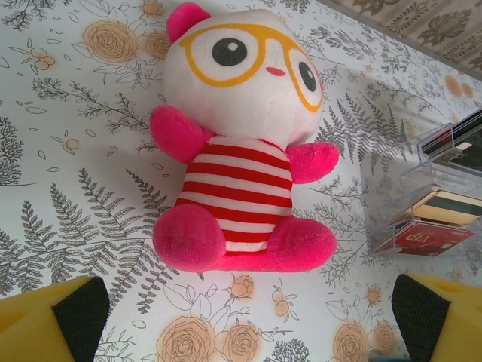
**Question:** Figure out whether the red credit card located at (425, 237) lies left or right of the hand. Reply in plain English.
**Answer:** That's right.

**Question:** How far must the end effector travel sideways and vertically to aim directly at the pink doll located at (241, 151)? Reply in plain English.
**Answer:** Move 0.4 cm left and 1.0 cm up to align with the pink doll located at (241, 151).

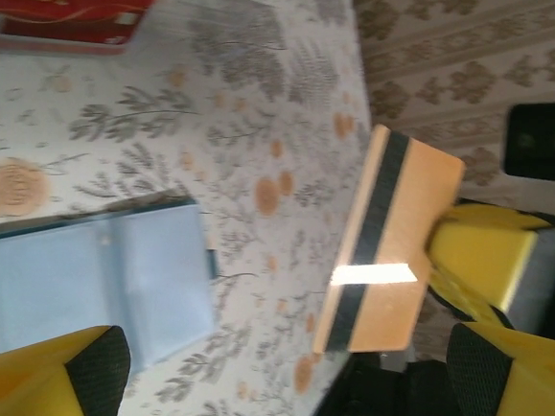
**Question:** Figure out whether the red card located at (66, 3) lies left or right of the hand. Reply in plain English.
**Answer:** That's left.

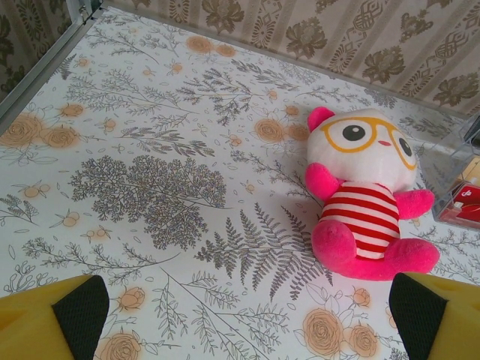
**Question:** Figure out whether the red-striped shirt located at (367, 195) lies left or right of the hand. Reply in plain English.
**Answer:** That's right.

